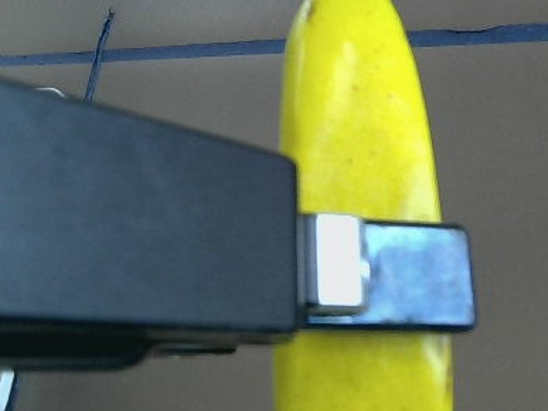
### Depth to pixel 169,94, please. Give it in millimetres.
Depth: 462 mm.

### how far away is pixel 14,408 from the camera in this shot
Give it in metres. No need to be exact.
Roughly 0.48 m from the viewpoint.

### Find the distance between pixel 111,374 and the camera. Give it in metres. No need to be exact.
Its depth is about 0.44 m.

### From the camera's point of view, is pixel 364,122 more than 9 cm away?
Yes.

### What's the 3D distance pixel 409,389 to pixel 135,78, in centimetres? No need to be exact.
roughly 41 cm

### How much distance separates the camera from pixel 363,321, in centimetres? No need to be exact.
I'd estimate 11 cm.

